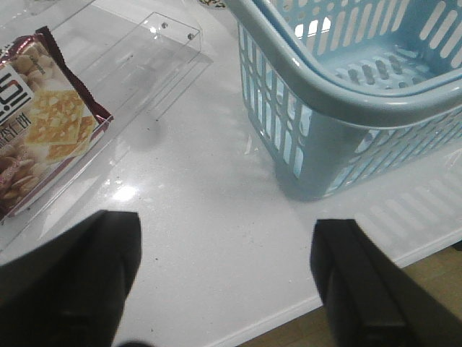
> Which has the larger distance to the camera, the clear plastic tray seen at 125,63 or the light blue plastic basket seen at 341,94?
The clear plastic tray.
